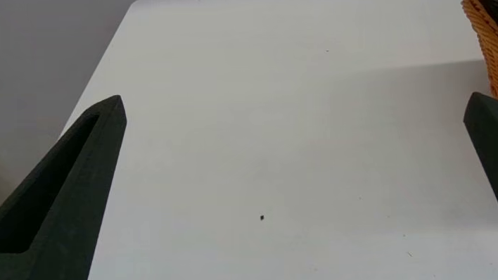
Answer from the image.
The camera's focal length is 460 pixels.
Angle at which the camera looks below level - 42°
